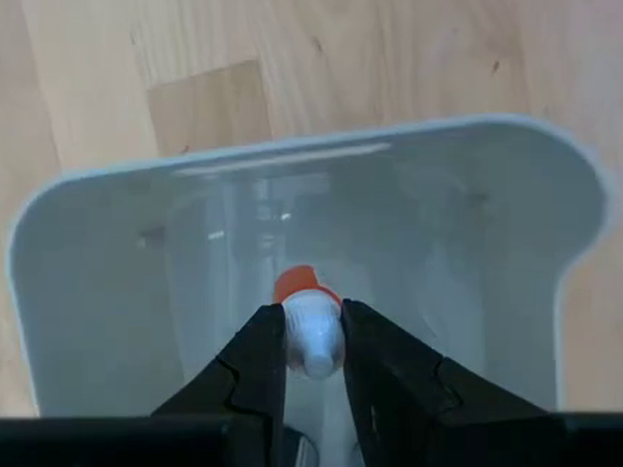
[request] Quick one: depth of point <121, 71>? Write numbers in words.
[reply] eighteen centimetres
[request] How far off is the grey tray at <94, 259> from whoever took this picture? Write numbers in words.
[reply] fourteen centimetres
[request] Which one is closer up, point <412, 339> or point <408, 197>?
[reply] point <412, 339>
[request] What is the depth value of point <35, 103>? Write numbers in words.
[reply] eighteen centimetres
